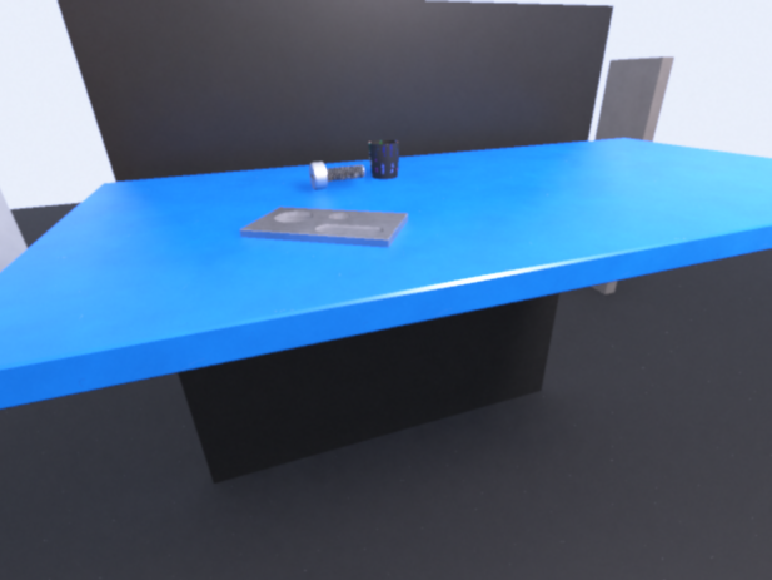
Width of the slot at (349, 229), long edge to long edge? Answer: About 2.6cm
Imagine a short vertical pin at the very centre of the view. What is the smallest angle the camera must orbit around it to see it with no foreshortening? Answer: About 27 degrees
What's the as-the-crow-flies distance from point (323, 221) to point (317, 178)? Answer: About 16.5cm
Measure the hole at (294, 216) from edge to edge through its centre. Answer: About 4.2cm
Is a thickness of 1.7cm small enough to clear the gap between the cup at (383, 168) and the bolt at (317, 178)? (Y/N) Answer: Y
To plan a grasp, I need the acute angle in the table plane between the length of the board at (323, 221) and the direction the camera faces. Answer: About 74 degrees
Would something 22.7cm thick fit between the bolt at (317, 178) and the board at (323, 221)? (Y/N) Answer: N
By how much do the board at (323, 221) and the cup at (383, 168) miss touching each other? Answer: About 19.9cm
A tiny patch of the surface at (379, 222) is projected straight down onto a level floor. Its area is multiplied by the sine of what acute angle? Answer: About 88 degrees
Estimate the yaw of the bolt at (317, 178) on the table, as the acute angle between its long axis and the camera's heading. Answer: About 68 degrees
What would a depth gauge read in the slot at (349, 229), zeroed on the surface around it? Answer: About 0.3cm
